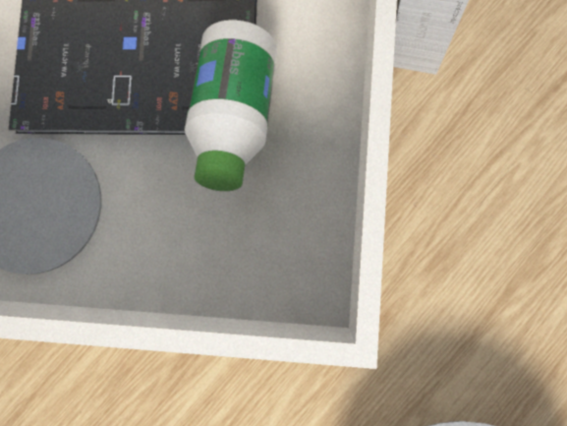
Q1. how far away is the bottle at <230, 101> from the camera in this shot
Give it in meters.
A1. Estimated at 0.384 m.

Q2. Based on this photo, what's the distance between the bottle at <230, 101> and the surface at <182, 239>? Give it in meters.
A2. Roughly 0.119 m.

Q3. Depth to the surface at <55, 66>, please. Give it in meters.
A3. The surface at <55, 66> sits about 0.469 m away.

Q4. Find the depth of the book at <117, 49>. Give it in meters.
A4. That's 0.466 m.

